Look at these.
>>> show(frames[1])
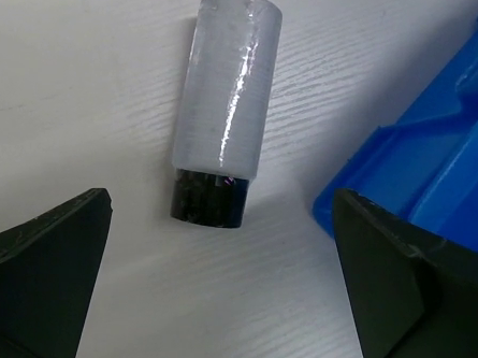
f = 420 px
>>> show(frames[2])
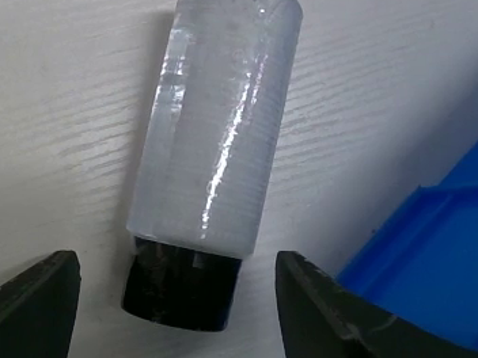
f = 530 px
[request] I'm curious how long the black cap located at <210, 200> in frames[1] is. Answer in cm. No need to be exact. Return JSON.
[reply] {"estimate_cm": 3}
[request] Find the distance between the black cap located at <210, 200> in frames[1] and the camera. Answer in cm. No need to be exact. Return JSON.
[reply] {"estimate_cm": 16}
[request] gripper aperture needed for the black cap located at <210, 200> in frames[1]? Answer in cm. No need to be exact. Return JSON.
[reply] {"estimate_cm": 2}
